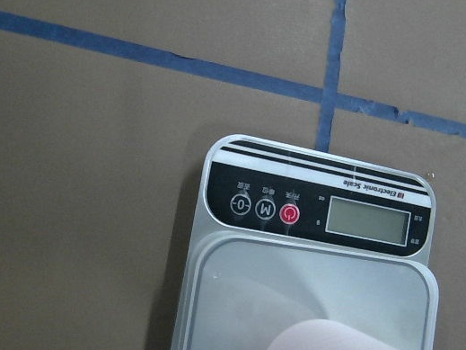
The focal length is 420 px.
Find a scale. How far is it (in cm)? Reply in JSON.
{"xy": [306, 234], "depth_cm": 24.0}
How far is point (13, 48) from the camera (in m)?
0.219
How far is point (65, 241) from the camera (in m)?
0.224
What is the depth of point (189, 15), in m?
0.242
